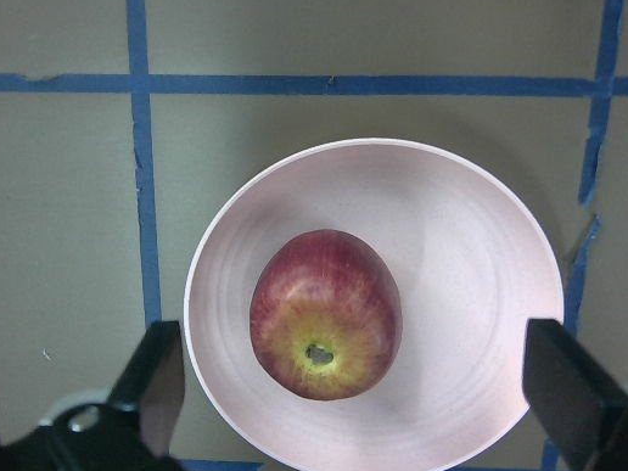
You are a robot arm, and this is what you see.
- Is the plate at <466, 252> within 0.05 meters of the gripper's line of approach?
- no
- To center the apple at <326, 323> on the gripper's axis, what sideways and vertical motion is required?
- Left by 0.6 centimeters / down by 3.3 centimeters.
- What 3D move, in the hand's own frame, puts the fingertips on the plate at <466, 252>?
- Right by 6.9 centimeters / down by 2.1 centimeters / forward by 14.8 centimeters.
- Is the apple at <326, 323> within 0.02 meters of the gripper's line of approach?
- no
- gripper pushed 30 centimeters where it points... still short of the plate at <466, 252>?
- no
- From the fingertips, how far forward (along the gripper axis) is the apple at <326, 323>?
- About 8.2 centimeters.
